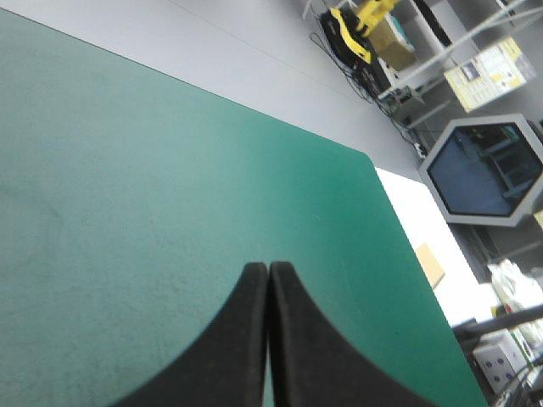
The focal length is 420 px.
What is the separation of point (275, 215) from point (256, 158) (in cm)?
10.5

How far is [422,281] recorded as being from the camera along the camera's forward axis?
893 mm

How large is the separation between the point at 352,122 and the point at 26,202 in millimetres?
3394

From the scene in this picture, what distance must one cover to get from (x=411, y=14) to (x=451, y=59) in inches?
30.62

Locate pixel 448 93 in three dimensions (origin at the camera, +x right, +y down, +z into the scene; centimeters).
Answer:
(190.8, -94.5, 447.7)

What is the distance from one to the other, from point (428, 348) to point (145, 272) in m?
0.573

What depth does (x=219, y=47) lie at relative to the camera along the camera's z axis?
98.19 inches

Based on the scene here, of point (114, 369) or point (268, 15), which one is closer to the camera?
point (114, 369)

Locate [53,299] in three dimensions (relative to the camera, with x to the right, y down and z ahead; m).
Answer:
(-0.178, 0.097, 0.350)

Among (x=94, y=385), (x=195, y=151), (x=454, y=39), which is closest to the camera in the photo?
(x=94, y=385)

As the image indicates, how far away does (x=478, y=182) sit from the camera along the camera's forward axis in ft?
12.551

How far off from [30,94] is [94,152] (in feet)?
0.274

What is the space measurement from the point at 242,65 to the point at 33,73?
2.243 m

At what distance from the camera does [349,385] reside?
6.3 centimetres

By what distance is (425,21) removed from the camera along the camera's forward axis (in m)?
4.526

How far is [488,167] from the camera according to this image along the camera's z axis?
3.815 meters

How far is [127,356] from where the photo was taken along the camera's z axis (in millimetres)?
370

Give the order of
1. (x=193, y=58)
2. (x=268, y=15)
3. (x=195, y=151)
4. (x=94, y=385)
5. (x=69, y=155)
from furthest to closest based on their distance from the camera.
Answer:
(x=268, y=15) > (x=193, y=58) > (x=195, y=151) > (x=69, y=155) > (x=94, y=385)

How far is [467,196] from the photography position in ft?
12.642

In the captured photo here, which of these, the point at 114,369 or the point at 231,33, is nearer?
the point at 114,369

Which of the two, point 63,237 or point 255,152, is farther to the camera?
point 255,152

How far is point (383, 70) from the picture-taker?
4.540 meters

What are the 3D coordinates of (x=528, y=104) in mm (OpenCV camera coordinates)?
(2538, -763, 4140)
